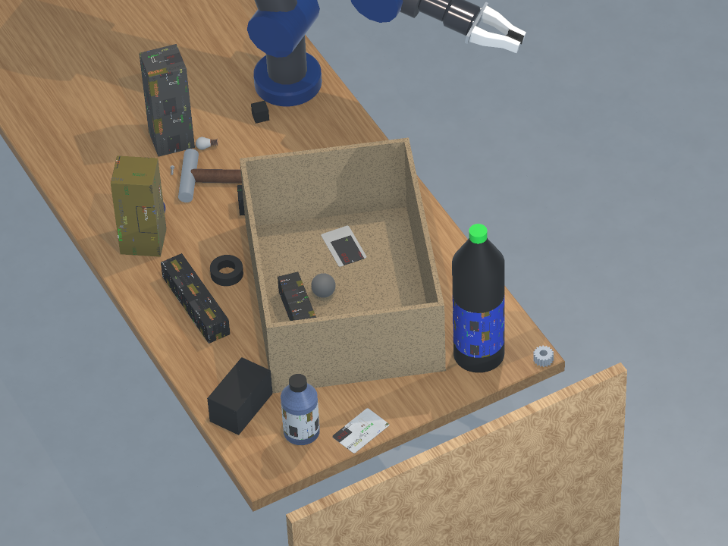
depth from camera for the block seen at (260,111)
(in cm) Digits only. 557
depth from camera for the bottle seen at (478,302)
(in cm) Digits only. 503
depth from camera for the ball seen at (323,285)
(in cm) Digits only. 525
